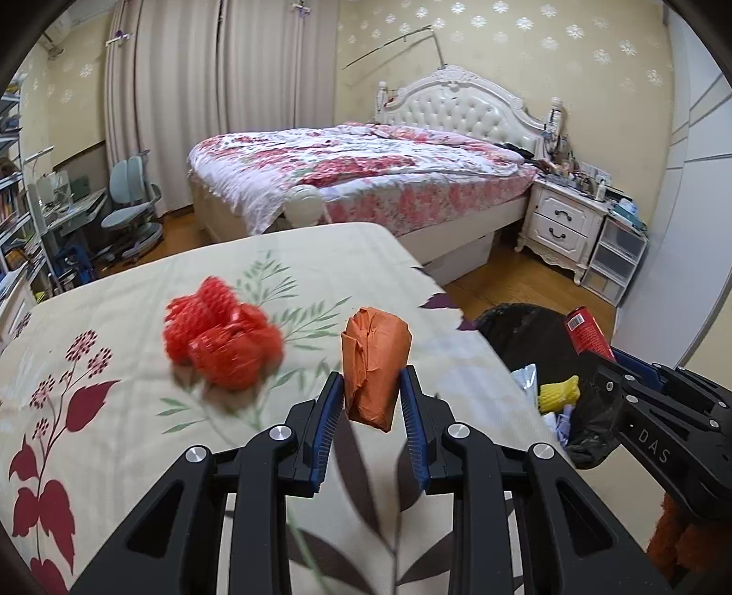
### Give the 3D distance separating the spot at (503, 252) and the spot at (410, 239).
1117 millimeters.

### Depth-wise, which is further back, the spot at (568, 148) or the spot at (145, 324)?
The spot at (568, 148).

### So how far is the spot at (410, 171) from the spot at (192, 429)?
918 millimeters.

### What distance separates the spot at (458, 483) from the camera?
61 millimeters.

